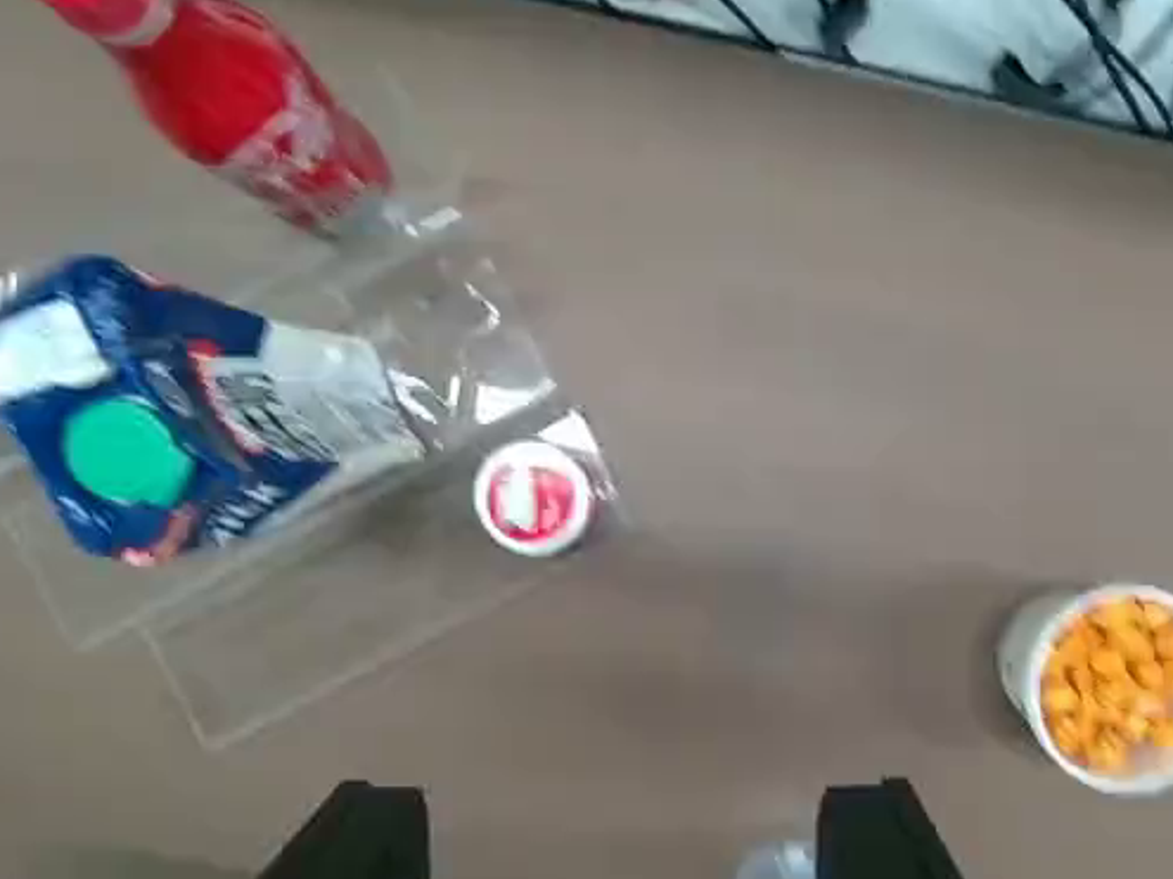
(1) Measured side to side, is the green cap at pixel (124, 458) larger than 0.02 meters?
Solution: Yes
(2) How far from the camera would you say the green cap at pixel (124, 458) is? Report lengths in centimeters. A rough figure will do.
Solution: About 28 centimeters from the camera.
